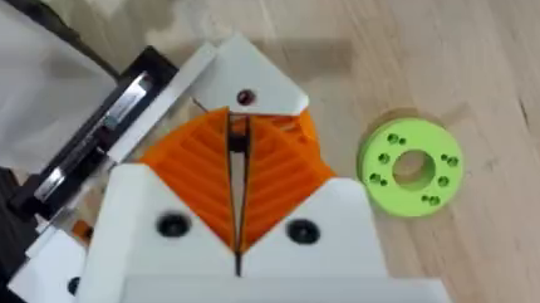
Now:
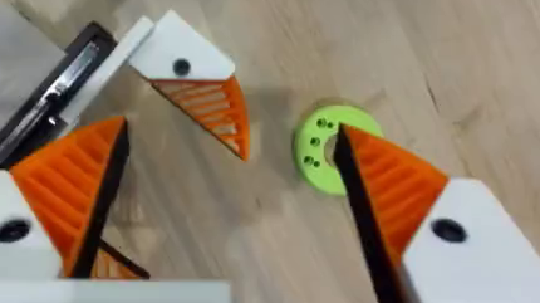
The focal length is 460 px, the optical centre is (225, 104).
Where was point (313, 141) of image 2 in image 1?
[381, 157]
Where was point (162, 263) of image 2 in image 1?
hidden
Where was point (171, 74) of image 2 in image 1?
[236, 106]
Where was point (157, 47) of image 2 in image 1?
[220, 74]
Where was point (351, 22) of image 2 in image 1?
[435, 24]
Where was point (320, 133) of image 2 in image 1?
[391, 150]
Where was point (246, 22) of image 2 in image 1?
[315, 20]
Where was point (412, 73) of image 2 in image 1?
[503, 85]
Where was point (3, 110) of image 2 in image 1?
[48, 148]
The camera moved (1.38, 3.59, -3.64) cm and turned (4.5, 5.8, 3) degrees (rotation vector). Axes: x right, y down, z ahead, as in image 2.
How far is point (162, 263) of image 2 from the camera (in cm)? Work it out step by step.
Match in image 1: hidden, so can't triangulate
Estimated depth ≈ 45.0 cm
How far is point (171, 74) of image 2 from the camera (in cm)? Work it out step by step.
Match in image 1: (236, 106)
Lens distortion: small
With the camera's turn undone = (236, 106) rotated by (-4.5, -5.8, -3) degrees = (190, 143)
Disparity in y = 143 − 74 = 69 px
Pixels from centre = 143 − 104 = 39 px
Depth = (focal length × move down − pixels from centre × move ahead) / disparity = (460 × 3.59 − 39 × (-3.64)) / 69 = (1651.4 − (-141.96)) / 69 = 1793.36 / 69 = 26.0 cm
